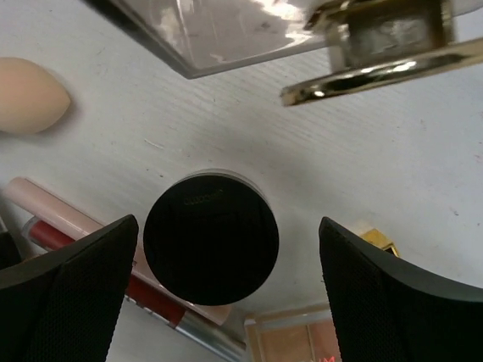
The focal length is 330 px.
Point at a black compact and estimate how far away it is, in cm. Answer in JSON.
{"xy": [210, 238], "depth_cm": 15.1}
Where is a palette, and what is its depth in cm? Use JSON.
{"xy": [296, 348], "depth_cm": 18.2}
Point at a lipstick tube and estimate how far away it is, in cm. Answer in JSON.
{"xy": [147, 306], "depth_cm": 17.3}
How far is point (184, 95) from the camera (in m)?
0.17
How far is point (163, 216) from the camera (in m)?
0.15
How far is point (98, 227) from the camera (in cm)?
17.4
